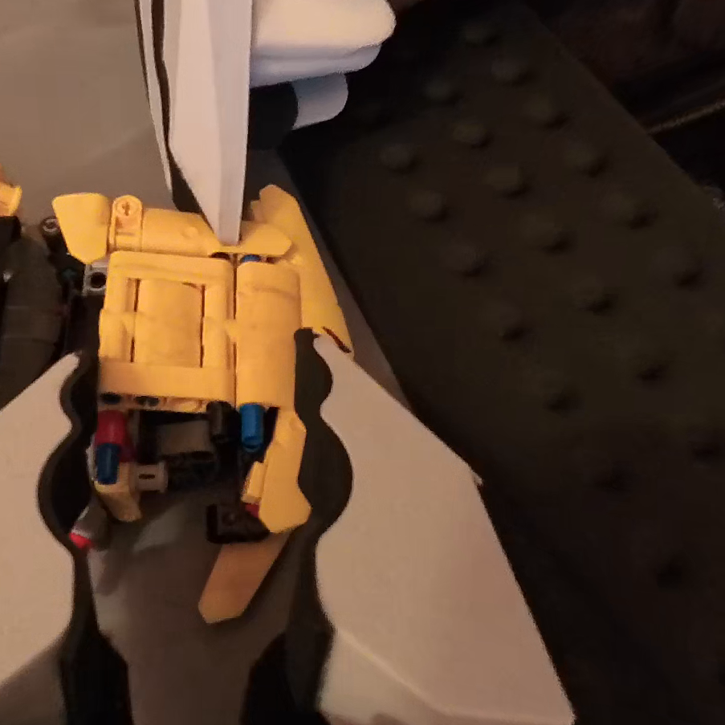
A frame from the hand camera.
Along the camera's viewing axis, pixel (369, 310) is 20 cm out.
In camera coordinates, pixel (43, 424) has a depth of 10 cm.
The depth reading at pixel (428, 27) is 24 cm.
